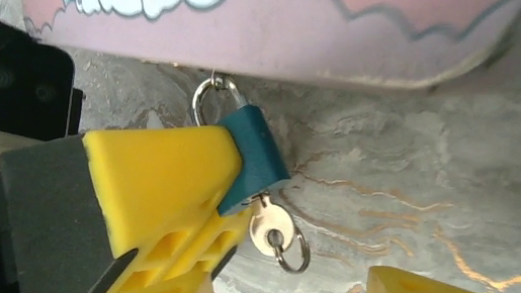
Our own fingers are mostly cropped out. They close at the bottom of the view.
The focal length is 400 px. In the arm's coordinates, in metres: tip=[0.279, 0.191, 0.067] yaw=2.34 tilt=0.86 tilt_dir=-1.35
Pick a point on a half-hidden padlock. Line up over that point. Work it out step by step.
Half-hidden padlock: pixel (262, 174)
Spot straight below the gripper: (401, 239)
Error right in the picture ≈ -0.015 m
Error up in the picture ≈ 0.025 m
Picture right, in the arm's axes = (cos(yaw), sin(yaw)) = (cos(2.34), sin(2.34)) = (-0.696, 0.718)
Picture up, in the arm's axes = (-sin(yaw), cos(yaw)) = (-0.718, -0.696)
Move = error right * picture right + error up * picture up = -0.015 * (-0.696, 0.718) + 0.025 * (-0.718, -0.696) = (-0.008, -0.028) m
Target = tip + move = (0.279, 0.191) + (-0.008, -0.028) = (0.271, 0.163) m
Length of the move = sqrt((-0.008)^2 + (-0.028)^2) = 0.029 m
Lined up before the move (within 0.02 m)? 0.029 >= 0.02, so no
